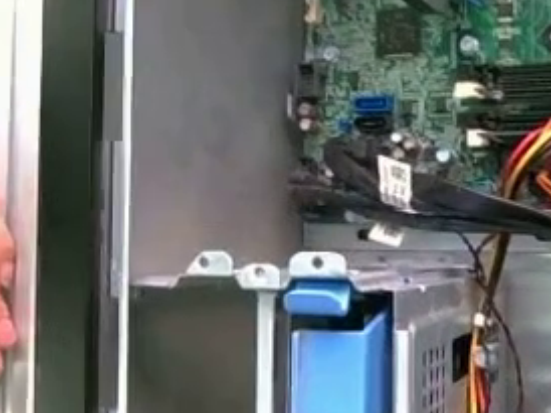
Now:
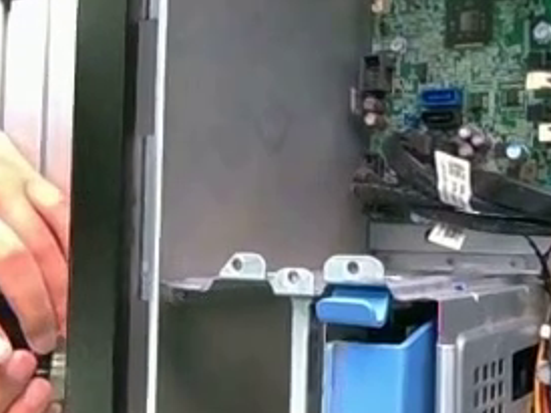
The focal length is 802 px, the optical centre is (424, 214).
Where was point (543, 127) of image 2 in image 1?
[472, 133]
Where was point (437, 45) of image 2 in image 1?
[368, 55]
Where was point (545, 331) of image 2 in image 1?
[479, 319]
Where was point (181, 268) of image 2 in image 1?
[141, 267]
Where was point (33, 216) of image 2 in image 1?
out of view
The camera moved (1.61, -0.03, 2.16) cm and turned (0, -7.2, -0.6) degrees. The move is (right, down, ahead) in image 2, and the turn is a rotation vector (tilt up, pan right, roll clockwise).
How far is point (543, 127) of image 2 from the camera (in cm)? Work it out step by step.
Match in image 1: (472, 133)
Lens distortion: small
With the camera's turn undone = (472, 133) rotated by (0, 7.2, 0.6) degrees = (575, 133)
Shift in x = 575 − 543 = 32 px
Pixels from centre = 575 − 424 = 151 px
Depth = (focal length × move right − pixels from centre × move ahead) ÷ shift = (802 × 1.61 − 151 × 2.16) ÷ 32 = (1291.22 − 326.16) ÷ 32 = 965.06 ÷ 32 = 30.2 cm
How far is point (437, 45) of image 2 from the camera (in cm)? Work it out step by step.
Match in image 1: (368, 55)
Lens distortion: small
With the camera's turn undone = (368, 55) rotated by (0, 7.2, 0.6) degrees = (471, 55)
Shift in x = 471 − 437 = 34 px
Pixels from centre = 471 − 424 = 47 px
Depth = (focal length × move right − pixels from centre × move ahead) ÷ shift = (802 × 1.61 − 47 × 2.16) ÷ 34 = (1291.22 − 101.52) ÷ 34 = 1189.7 ÷ 34 = 35.0 cm
